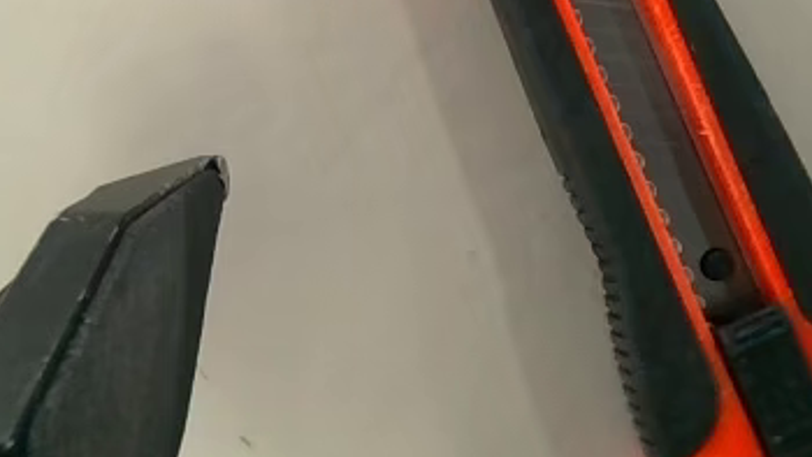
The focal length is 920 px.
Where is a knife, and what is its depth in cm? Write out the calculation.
Position in the image: (655, 163)
Opposite edges: (563, 181), (773, 108)
Apparent size = √((773 - 563)² + (181 - 108)²) = 222 px
True size ≈ 3.0 cm
Depth = focal length × true size / apparent size = 920 × 3.0 / 222 = 12.4 cm
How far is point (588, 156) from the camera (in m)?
0.122
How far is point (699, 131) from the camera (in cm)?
12.2
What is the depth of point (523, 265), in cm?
12.7
